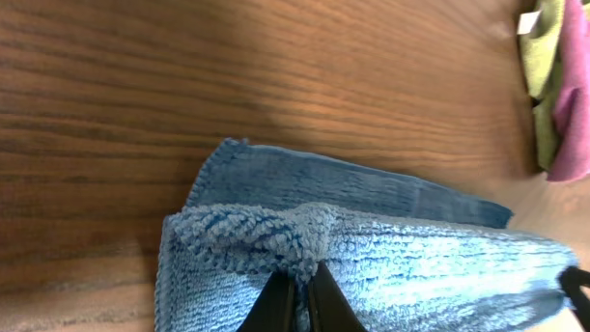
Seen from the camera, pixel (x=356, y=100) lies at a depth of 18.1 cm.
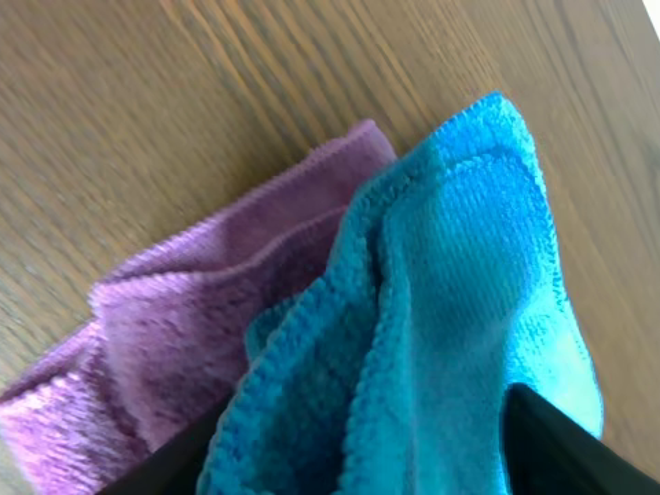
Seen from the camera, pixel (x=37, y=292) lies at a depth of 13.6 cm.
